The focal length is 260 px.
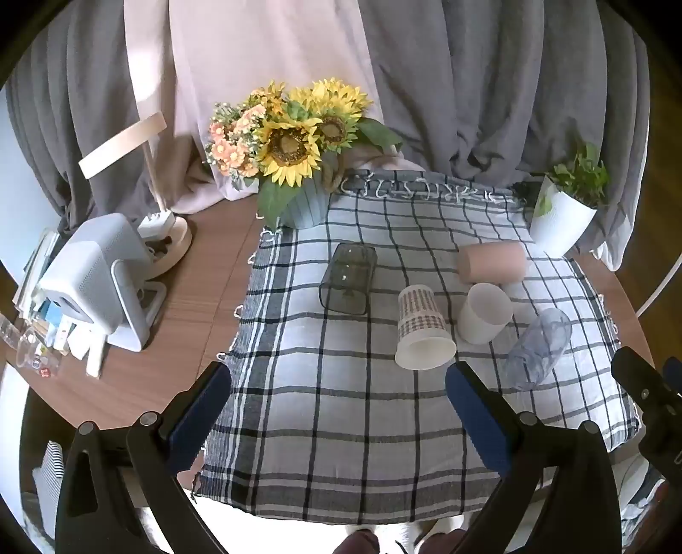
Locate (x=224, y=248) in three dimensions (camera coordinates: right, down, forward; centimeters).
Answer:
(-22.6, -8.0, 48.6)

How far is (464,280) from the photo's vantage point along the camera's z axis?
0.398 meters

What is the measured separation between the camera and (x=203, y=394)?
7.9 centimetres

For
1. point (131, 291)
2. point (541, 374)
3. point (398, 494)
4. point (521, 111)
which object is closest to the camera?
point (398, 494)

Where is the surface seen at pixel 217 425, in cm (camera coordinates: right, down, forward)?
(-15.2, 17.2, 27.3)

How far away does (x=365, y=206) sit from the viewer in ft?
1.793

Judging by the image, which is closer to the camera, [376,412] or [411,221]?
[376,412]

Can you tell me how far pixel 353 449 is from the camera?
0.847 feet

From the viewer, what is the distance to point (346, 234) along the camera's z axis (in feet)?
1.603

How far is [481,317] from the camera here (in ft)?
0.947

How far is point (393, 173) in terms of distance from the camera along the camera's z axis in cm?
55.7

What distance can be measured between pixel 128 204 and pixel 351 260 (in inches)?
27.59

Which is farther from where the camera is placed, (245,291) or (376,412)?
(245,291)

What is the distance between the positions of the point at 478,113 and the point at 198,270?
662 millimetres

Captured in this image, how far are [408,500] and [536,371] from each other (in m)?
0.239

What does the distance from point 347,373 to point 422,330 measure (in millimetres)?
110

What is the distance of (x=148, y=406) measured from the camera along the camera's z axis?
0.281 metres

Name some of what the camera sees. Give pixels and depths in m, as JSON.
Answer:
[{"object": "round wooden table", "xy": [205, 273], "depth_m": 0.446}]
